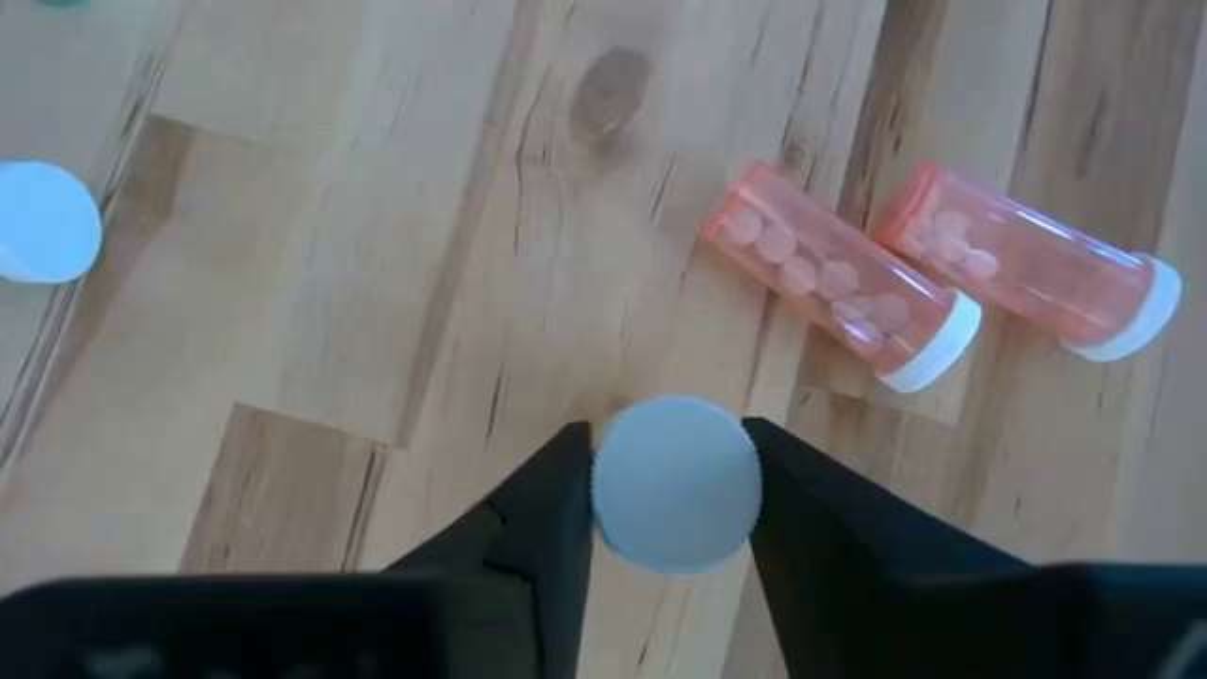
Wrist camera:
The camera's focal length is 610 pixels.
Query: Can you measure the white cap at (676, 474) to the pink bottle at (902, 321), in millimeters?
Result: It's about 84 millimeters.
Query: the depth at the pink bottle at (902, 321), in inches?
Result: Maybe 5.7 inches.
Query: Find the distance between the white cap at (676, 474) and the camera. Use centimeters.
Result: Close to 9.0 centimeters.
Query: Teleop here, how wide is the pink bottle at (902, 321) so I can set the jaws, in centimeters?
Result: It measures about 2.4 centimeters.
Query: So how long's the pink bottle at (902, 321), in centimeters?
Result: That's around 6.5 centimeters.
